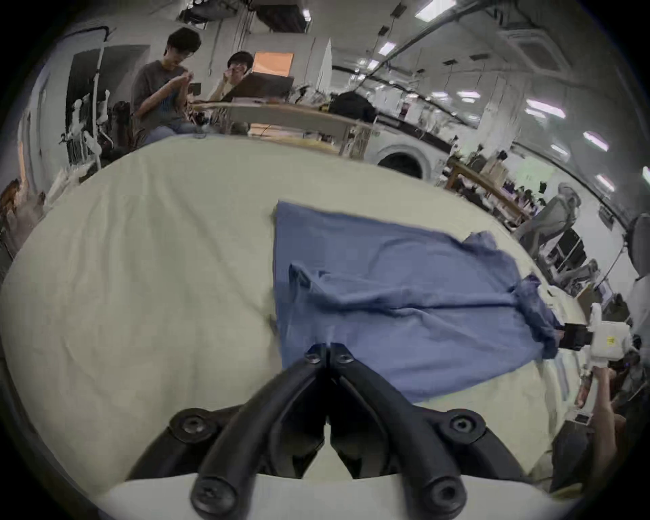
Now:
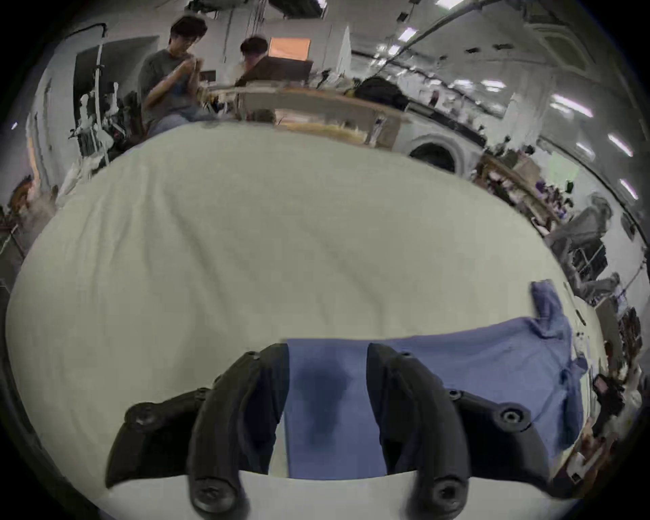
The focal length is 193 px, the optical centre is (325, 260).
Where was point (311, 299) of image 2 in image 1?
[281, 244]
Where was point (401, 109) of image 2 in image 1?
[370, 121]
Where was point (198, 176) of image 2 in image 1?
[197, 174]
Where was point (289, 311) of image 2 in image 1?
[266, 250]
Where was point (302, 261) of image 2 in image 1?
[276, 225]
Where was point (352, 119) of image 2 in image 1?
[328, 133]
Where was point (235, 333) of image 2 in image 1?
[228, 261]
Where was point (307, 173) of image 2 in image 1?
[283, 174]
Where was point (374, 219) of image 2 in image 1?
[333, 204]
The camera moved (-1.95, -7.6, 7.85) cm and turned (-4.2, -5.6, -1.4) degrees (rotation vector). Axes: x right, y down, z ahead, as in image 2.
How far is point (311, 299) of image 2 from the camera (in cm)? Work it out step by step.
In image 1: (281, 244)
Lens distortion: small
With the camera's turn undone = (281, 244) rotated by (4.2, 5.6, 1.4) degrees = (301, 229)
Shift in y = 229 − 299 = -70 px
Pixels from centre = 229 − 260 = -31 px
Depth = (focal length × move down − pixels from centre × move ahead) ÷ shift = (193 × (-7.6) − (-31) × 7.85) ÷ (-70) = (-1466.8 − (-243.35)) ÷ (-70) = -1223.45 ÷ (-70) = 17.5 cm
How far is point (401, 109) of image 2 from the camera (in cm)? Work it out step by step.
In image 1: (370, 121)
Lens distortion: too large to triangulate
Depth by eye ≈ 77.3 cm
